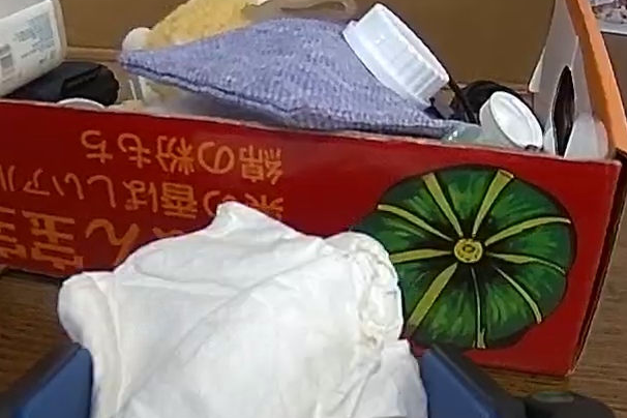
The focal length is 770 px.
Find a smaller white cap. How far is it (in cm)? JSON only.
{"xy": [380, 39], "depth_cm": 25.5}
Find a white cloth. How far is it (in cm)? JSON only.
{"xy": [259, 417], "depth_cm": 12.1}
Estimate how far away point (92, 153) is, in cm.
21.4
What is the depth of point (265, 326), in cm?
13.0
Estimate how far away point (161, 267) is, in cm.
15.3
